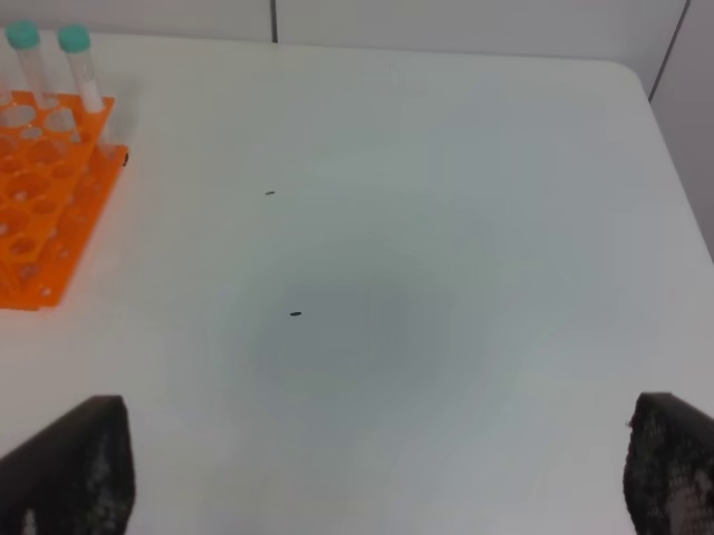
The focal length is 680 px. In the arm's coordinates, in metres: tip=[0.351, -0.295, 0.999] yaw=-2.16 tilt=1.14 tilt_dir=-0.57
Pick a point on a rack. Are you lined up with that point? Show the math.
Rack: pixel (46, 212)
Where the gripper would land, going straight down: below the picture
Error right in the picture: about -0.214 m
Error up in the picture: about 0.289 m
Picture right, in the arm's axes = (cos(yaw), sin(yaw)) = (cos(-2.16), sin(-2.16)) = (-0.556, -0.831)
Picture up, in the arm's axes = (-sin(yaw), cos(yaw)) = (0.831, -0.556)
Move = error right * picture right + error up * picture up = -0.214 * (-0.556, -0.831) + 0.289 * (0.831, -0.556) = (0.359, 0.017) m
Target = tip + move = (0.351, -0.295) + (0.359, 0.017) = (0.710, -0.278) m
Length of the move = sqrt(0.359^2 + 0.017^2) = 0.359 m
Lined up (within 0.02 m)? 0.359 >= 0.02, so no
